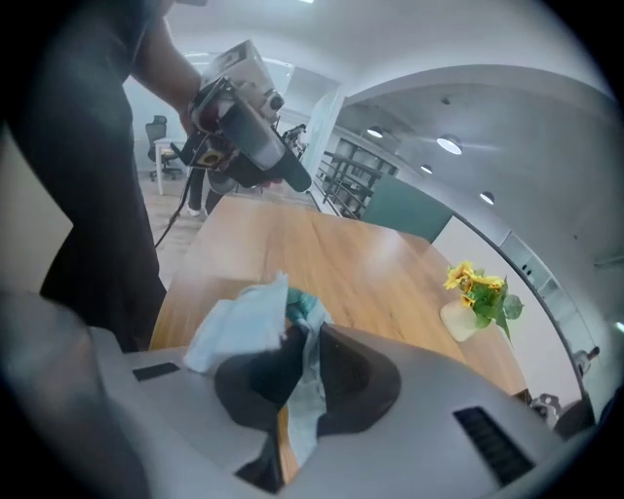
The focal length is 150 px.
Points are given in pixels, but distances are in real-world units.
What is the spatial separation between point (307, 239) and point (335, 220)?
0.188 meters

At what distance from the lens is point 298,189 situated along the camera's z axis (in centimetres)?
16.6

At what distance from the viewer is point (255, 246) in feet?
0.919

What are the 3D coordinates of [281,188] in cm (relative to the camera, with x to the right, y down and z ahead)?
(-67.2, -129.8, 296.1)

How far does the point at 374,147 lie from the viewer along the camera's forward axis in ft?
12.377

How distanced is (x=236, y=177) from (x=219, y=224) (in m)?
0.165

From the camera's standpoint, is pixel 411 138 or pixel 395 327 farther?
pixel 411 138

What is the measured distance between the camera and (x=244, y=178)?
0.546ft

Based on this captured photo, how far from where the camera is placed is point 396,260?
0.422 meters

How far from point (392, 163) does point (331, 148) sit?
1967 millimetres

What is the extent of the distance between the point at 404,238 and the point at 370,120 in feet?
15.124

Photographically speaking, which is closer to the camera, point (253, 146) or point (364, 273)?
point (253, 146)

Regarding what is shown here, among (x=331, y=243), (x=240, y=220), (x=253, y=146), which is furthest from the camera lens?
(x=331, y=243)

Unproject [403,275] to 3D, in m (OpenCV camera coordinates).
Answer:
(0.249, 0.071, 0.368)

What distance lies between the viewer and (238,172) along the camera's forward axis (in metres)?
0.162

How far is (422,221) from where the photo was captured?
78.5 centimetres

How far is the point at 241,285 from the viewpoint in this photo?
0.676ft

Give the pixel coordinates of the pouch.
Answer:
[244,316]
